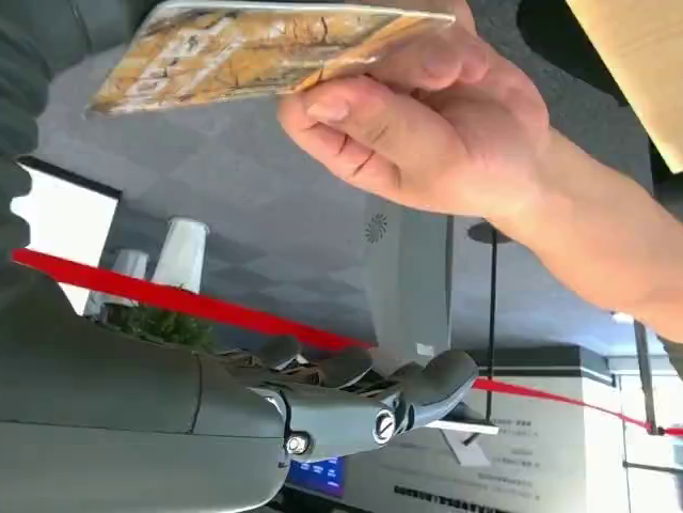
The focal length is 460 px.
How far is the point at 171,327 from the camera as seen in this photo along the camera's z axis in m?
2.411

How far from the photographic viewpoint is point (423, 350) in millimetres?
1205

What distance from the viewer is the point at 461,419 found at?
1145 mm

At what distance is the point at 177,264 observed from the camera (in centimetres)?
259.2

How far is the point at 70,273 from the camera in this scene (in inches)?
39.10
